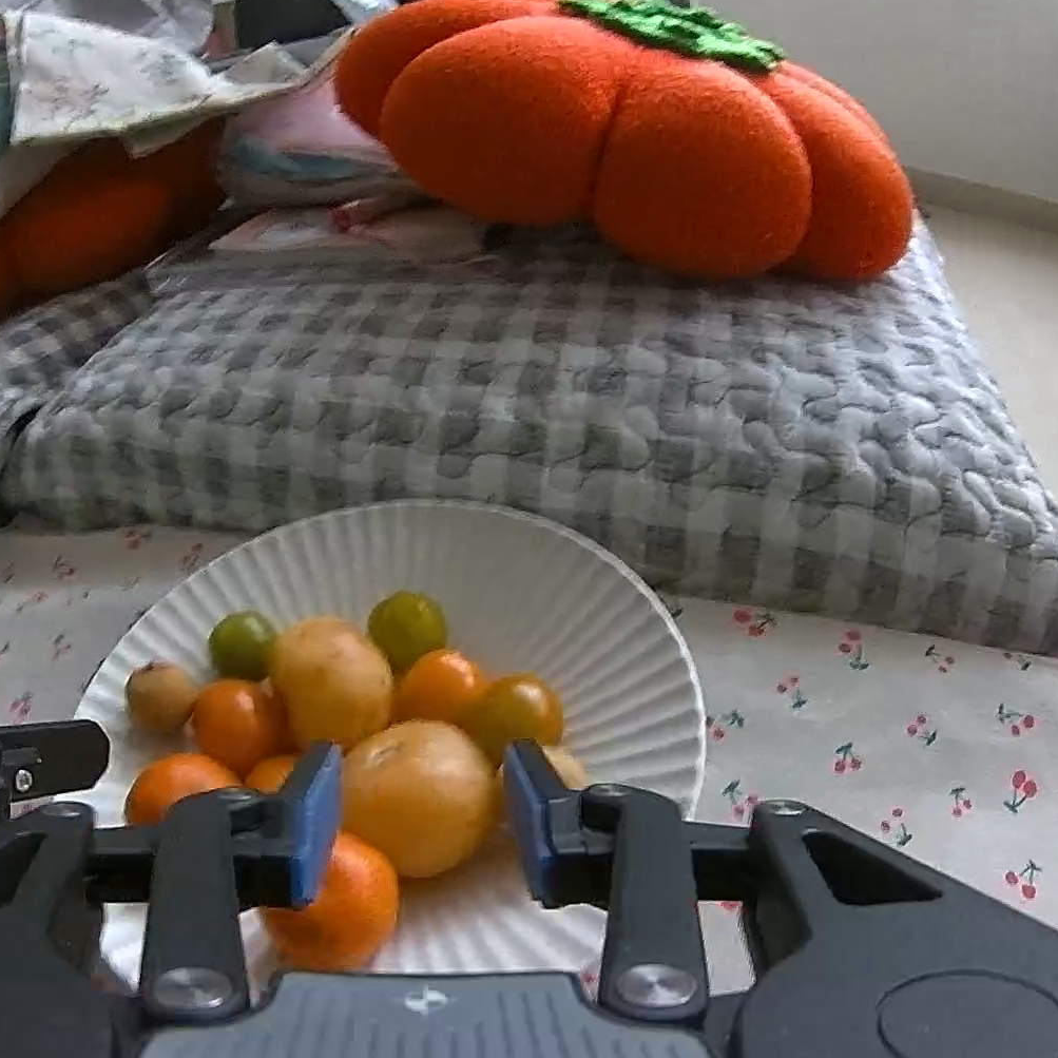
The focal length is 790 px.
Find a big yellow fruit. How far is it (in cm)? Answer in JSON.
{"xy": [419, 794], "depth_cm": 21.2}
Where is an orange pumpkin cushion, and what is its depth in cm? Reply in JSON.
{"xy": [630, 156], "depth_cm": 32.4}
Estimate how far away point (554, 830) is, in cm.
9.9
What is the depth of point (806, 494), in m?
0.282
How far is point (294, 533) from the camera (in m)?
0.316
